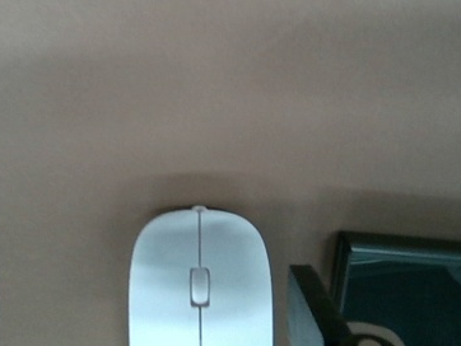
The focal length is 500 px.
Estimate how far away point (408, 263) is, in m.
0.191
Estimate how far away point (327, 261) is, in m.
0.208
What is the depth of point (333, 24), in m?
0.189
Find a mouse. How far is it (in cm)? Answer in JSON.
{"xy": [201, 304], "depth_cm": 19.0}
